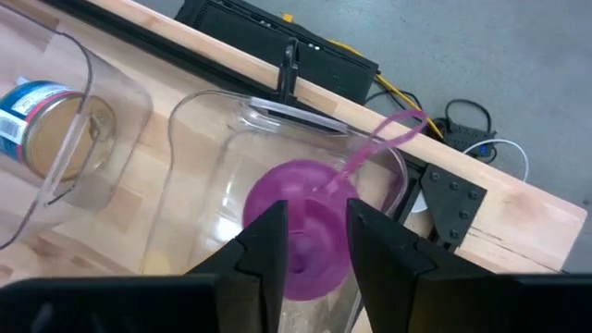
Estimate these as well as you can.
- Is the camera more than 50 cm away from point x=584, y=106? True or false?
= True
- Has point x=400, y=164 got more than 21 cm of space between it and the camera? True or false?
= True
- what is distance of point x=360, y=234 to the camera
Give it in centimetres. Roughly is fine. Number only.
= 9
- What's the camera's distance to point x=24, y=27? Give it in centimetres. Roughly is fine. Number only.
= 32
- What distance separates point x=46, y=197 from the camera? Give it in centimetres. Roughly is fine. Number only.
= 22
- Estimate how far point x=360, y=234 lies from point x=46, y=197 in the physical scene. Give it in centimetres. Roughly is fine. Number only.
= 23
- What depth would a depth sensor at the camera report for point x=154, y=268? Give it in centimetres. Roughly is fine. Number only.
= 31
